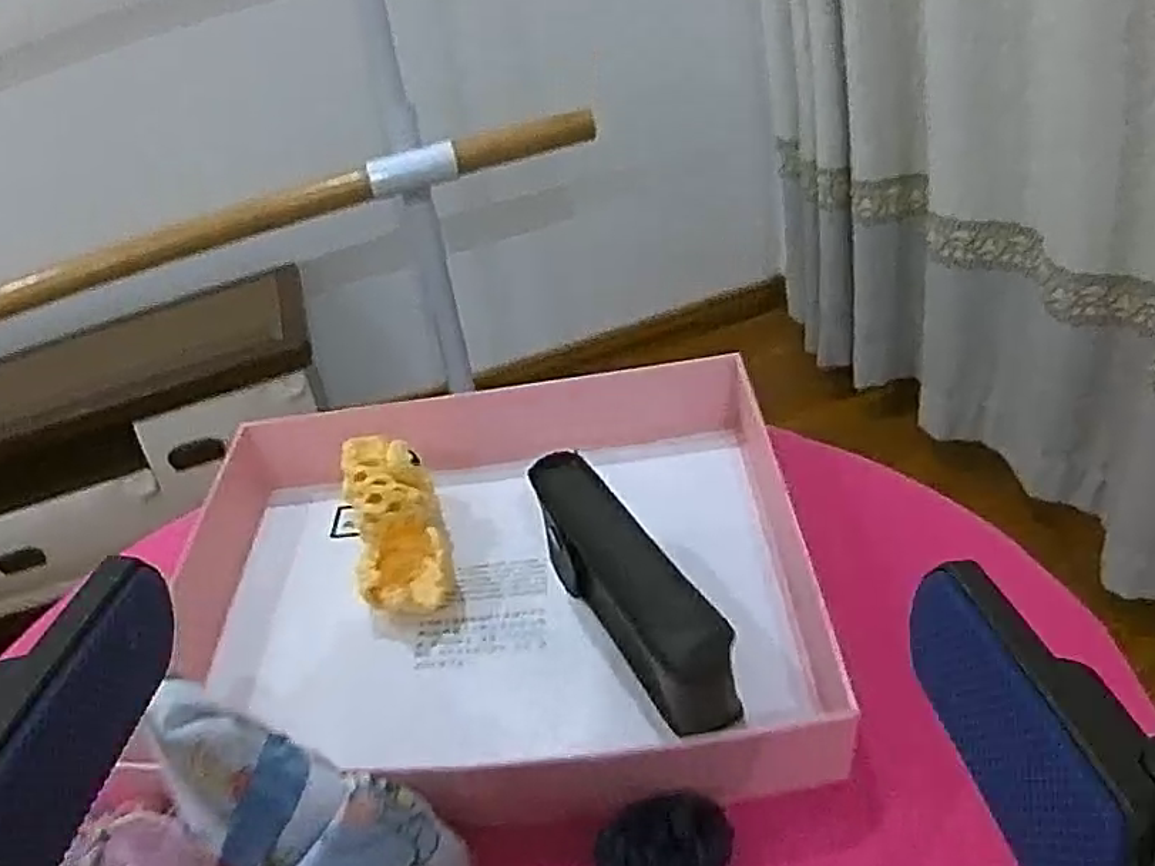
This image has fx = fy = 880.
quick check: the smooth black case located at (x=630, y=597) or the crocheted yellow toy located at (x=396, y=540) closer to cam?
The smooth black case
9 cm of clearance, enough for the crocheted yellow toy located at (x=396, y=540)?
Yes
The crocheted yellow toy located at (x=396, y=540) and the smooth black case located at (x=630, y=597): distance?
Roughly 5.3 in
